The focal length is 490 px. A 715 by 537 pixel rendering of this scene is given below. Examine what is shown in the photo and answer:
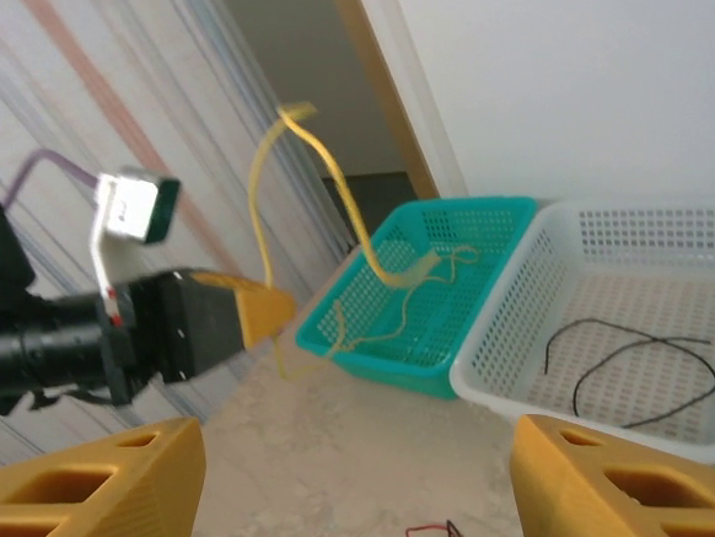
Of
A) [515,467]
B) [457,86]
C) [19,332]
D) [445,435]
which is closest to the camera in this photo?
[515,467]

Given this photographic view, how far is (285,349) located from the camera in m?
0.878

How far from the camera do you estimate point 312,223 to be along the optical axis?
1.045 metres

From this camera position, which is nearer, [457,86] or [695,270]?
[695,270]

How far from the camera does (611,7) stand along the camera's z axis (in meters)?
0.565

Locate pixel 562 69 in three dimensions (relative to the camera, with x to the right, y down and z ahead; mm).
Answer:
(275, -268, 647)

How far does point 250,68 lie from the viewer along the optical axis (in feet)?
2.891

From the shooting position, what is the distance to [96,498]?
0.063 metres

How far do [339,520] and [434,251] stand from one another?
0.477 meters

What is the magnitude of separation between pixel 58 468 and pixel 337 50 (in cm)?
286.7

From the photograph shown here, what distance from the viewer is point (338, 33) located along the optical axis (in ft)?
8.448

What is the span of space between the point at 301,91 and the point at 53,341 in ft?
9.872

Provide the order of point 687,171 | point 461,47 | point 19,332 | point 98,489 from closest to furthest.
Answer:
point 98,489, point 19,332, point 687,171, point 461,47

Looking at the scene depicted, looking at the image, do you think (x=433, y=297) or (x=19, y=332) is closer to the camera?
(x=19, y=332)

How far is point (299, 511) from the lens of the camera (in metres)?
0.608

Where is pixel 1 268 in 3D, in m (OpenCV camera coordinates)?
(-0.198, 0.000, 0.265)

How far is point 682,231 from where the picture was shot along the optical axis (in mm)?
603

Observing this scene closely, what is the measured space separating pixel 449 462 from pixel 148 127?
0.675 metres

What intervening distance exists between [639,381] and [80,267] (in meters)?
0.765

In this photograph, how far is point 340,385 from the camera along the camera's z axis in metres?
0.747

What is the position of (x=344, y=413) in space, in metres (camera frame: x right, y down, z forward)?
(-0.019, 0.209, 0.700)

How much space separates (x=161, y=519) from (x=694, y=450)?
42.7cm

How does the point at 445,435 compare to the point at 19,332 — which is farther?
the point at 445,435
